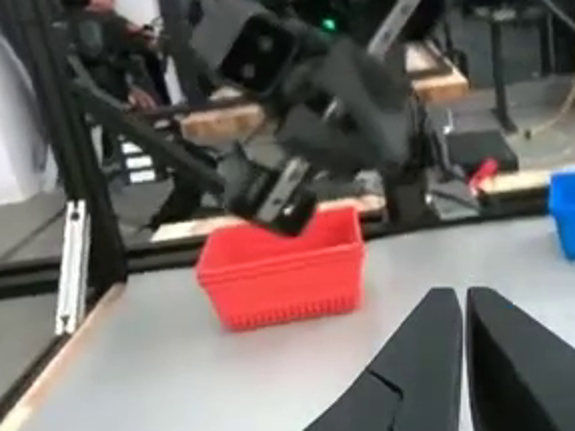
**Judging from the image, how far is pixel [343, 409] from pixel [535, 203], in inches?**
28.3 inches

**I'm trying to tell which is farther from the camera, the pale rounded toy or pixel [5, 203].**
I can't tell, because I don't see any pale rounded toy.

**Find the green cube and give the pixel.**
I don't see the green cube anywhere in the frame.

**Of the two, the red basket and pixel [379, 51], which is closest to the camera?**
pixel [379, 51]

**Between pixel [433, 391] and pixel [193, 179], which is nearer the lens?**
pixel [433, 391]

